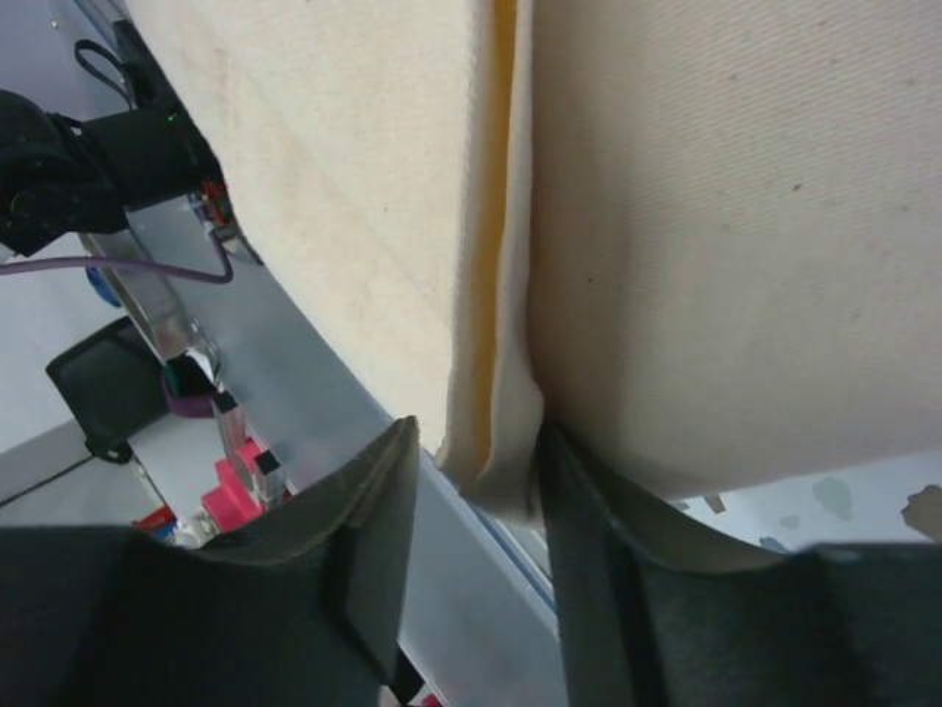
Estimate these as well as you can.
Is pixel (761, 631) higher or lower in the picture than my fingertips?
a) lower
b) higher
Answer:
a
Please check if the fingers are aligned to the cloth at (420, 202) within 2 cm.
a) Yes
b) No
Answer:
b
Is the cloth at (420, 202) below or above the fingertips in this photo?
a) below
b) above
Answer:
b
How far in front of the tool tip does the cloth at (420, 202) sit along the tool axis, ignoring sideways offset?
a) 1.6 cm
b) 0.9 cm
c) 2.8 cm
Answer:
c
